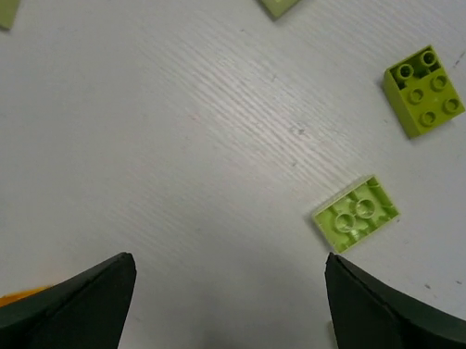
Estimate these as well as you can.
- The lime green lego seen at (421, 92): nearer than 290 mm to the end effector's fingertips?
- Yes
